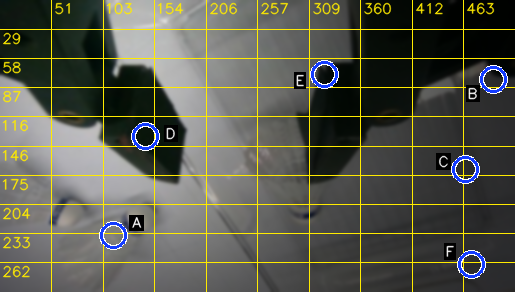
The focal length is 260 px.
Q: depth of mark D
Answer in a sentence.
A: The scene depth at mark D is 3.4 in.
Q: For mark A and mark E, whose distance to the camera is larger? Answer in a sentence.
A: Comparing mark E and mark A, the more distant object is mark A.
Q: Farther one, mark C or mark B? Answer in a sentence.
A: Of mark C and mark B, the one with the larger depth is mark C.
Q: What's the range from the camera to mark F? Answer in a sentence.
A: The range from the camera to mark F is 9.1 in.
